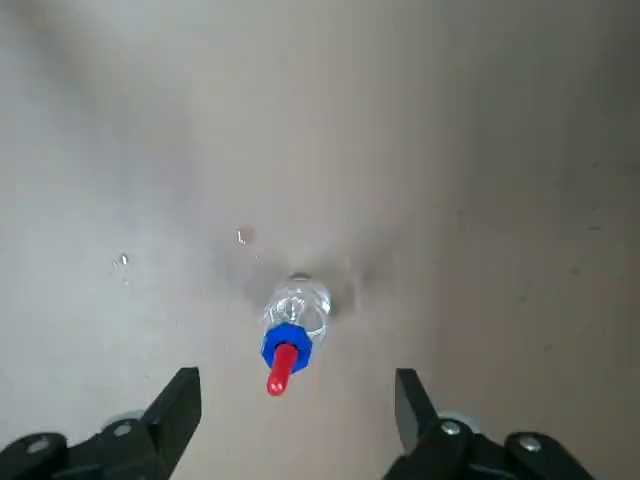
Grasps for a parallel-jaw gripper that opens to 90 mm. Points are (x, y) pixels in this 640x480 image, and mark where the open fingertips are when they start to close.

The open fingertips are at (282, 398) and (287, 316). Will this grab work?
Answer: Yes

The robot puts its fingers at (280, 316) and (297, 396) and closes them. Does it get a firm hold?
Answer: Yes

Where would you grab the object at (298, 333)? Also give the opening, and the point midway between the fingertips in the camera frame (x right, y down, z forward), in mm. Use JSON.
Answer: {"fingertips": [[234, 342], [327, 363]], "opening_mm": 67, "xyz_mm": [-28, 77, 269]}

